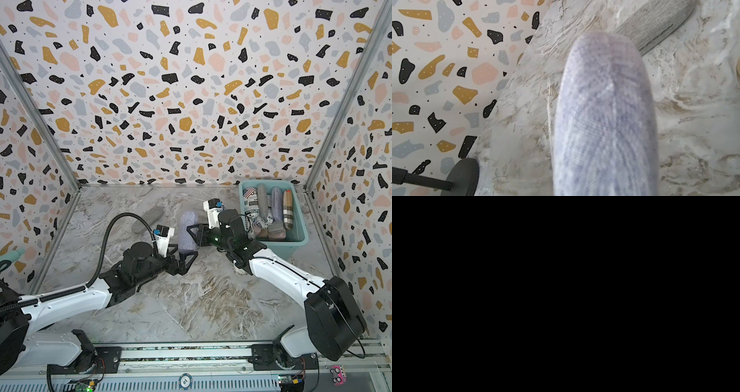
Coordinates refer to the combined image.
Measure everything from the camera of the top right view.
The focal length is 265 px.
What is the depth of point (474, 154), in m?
0.58
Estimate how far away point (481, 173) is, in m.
0.53
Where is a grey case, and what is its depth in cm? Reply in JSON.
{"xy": [659, 15], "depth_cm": 37.2}
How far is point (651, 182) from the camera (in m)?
0.06
